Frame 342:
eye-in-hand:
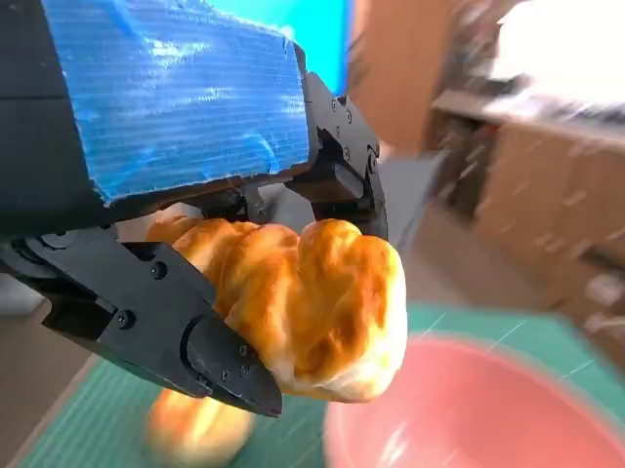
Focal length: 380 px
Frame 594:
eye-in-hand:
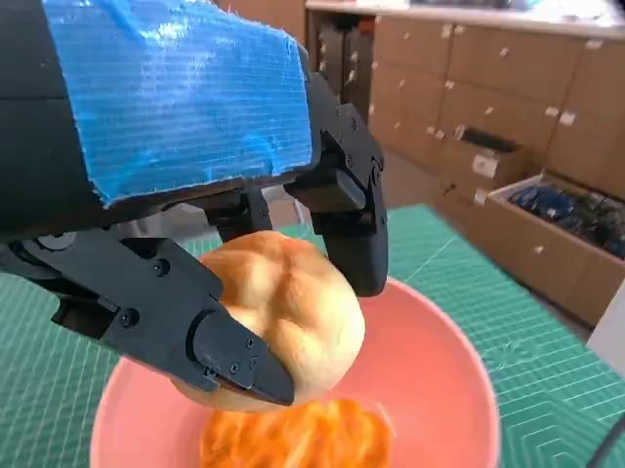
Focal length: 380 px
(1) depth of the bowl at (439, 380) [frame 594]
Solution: Somewhere near 0.23 m.
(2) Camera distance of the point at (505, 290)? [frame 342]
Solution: Roughly 1.77 m from the viewpoint.
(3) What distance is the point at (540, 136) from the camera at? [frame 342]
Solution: 1.99 m.
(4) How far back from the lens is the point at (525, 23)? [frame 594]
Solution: Estimated at 1.62 m.
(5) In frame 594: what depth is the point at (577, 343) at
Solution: About 0.34 m.
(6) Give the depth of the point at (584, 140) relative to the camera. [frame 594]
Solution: The depth is 1.52 m.
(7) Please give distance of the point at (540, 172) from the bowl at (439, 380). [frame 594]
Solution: Estimated: 1.79 m.
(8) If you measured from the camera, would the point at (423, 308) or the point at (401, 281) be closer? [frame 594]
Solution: Should be the point at (423, 308).
